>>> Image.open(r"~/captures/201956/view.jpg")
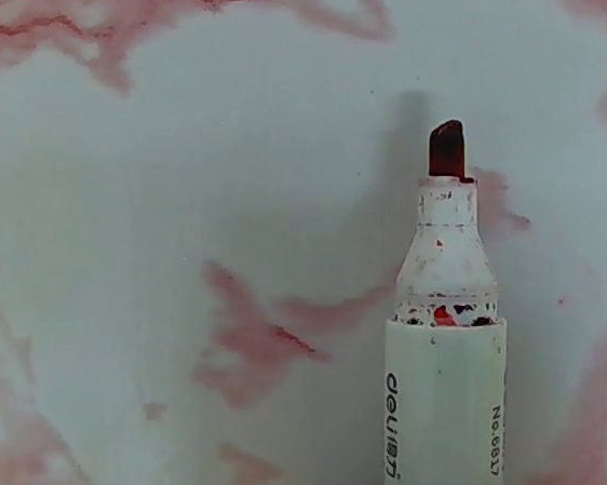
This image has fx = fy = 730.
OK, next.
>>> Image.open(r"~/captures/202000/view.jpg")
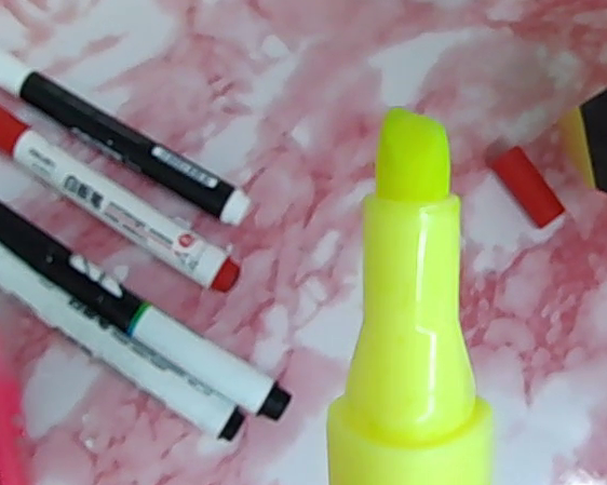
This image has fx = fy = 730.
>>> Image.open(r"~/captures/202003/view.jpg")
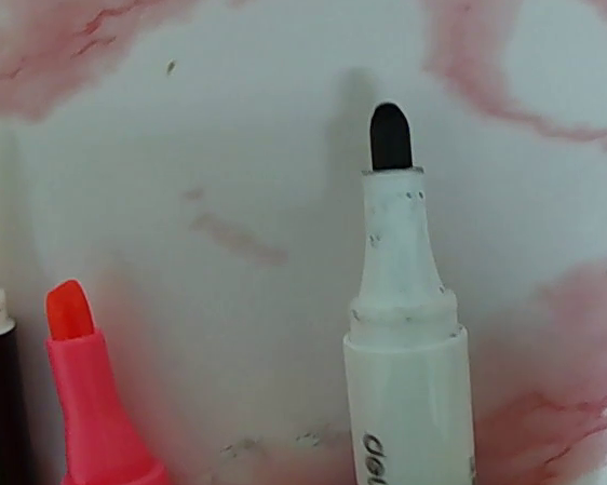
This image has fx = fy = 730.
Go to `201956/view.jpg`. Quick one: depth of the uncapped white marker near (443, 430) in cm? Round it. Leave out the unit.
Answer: 8
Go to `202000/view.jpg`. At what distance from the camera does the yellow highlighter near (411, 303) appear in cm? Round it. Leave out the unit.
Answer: 6
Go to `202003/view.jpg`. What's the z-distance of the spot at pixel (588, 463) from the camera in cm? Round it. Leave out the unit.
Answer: 9
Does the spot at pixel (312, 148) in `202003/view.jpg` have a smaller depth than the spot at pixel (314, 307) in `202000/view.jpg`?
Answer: Yes.
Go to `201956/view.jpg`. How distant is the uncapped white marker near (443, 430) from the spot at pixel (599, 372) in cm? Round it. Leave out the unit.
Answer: 3
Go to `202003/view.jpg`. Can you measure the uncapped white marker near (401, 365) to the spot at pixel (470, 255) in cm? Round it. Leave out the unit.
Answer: 2
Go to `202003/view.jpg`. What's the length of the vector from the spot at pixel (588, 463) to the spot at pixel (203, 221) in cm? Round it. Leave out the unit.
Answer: 6
